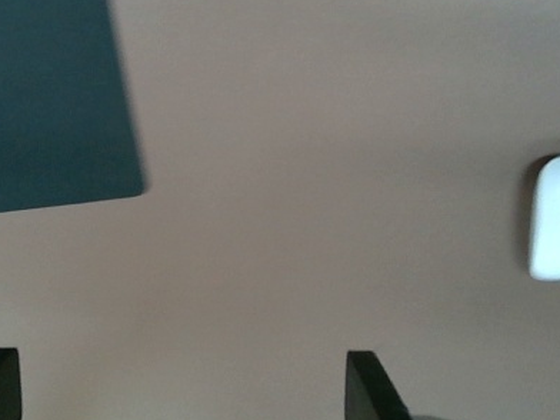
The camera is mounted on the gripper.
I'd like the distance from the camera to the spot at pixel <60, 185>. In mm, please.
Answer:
464 mm
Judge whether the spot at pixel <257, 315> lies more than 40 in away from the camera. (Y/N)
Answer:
N
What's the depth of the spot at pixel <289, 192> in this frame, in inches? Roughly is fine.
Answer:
19 in
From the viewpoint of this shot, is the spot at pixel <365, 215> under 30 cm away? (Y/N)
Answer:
N
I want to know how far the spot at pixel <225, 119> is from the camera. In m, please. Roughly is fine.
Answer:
0.45 m
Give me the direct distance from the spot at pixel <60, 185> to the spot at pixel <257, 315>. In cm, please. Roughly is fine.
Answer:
22 cm
